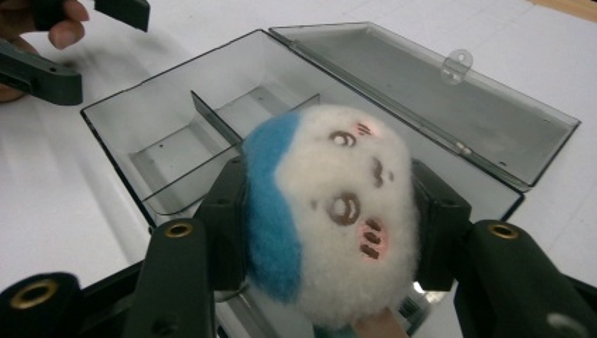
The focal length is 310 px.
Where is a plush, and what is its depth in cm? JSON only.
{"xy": [332, 210], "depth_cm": 7.6}
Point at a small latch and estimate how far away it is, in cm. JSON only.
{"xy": [456, 65], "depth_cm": 24.6}
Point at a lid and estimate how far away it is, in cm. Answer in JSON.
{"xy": [496, 127], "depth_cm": 20.6}
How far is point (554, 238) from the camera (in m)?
0.16
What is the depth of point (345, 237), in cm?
7.5
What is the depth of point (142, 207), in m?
0.12
